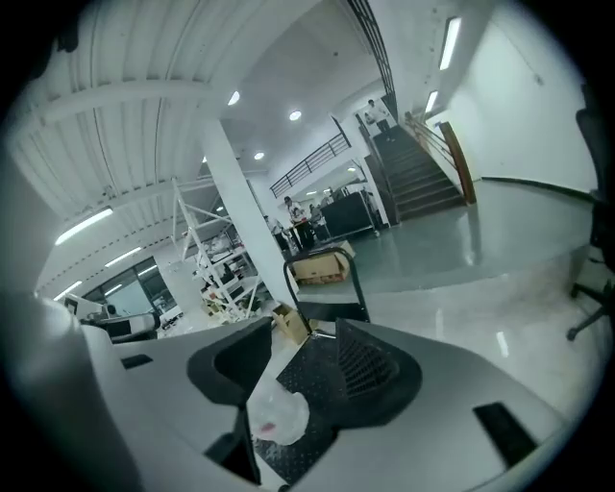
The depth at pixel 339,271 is 1.43 metres.
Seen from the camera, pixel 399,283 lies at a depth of 1.00 metres.
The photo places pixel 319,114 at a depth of 5.22 metres.
